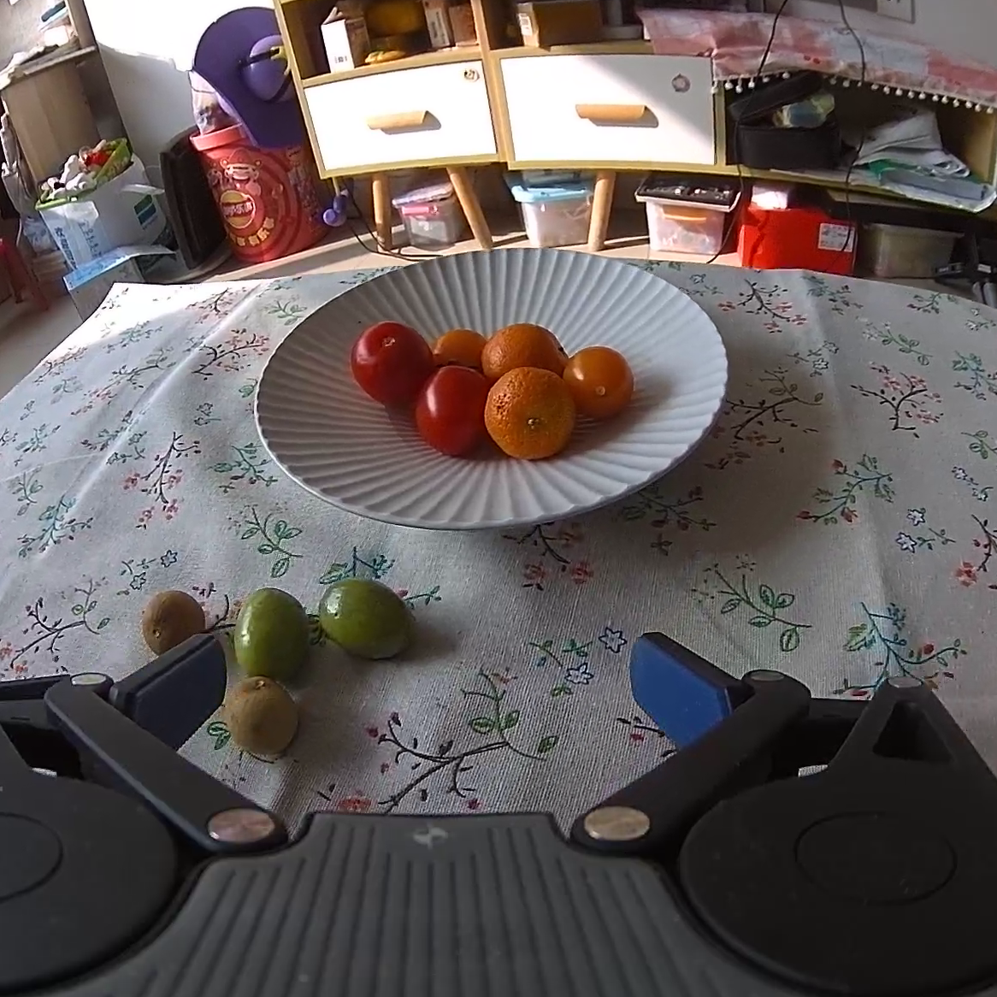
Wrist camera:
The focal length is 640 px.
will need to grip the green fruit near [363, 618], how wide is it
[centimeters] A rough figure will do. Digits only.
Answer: 3
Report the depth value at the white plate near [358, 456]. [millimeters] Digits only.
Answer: 257
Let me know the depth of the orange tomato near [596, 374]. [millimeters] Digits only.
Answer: 243
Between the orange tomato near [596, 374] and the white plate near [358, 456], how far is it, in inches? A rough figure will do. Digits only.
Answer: 4
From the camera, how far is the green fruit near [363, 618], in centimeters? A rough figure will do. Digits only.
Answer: 21
